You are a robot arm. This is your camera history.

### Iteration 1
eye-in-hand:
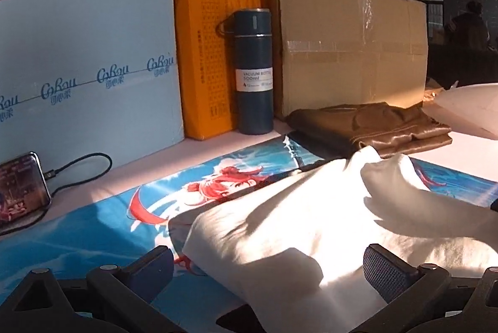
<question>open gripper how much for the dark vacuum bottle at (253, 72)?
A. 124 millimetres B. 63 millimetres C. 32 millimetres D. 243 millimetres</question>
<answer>B</answer>
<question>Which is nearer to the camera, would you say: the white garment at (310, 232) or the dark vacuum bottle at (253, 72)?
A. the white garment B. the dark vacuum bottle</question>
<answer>A</answer>

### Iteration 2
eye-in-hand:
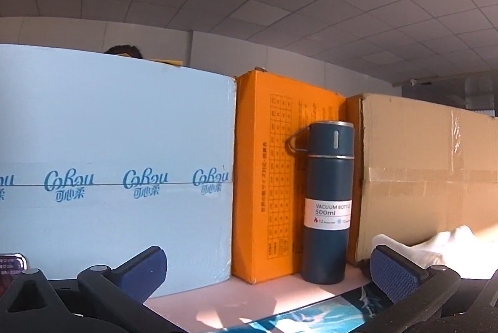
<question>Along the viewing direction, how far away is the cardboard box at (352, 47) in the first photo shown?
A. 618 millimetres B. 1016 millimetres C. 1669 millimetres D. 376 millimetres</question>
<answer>A</answer>
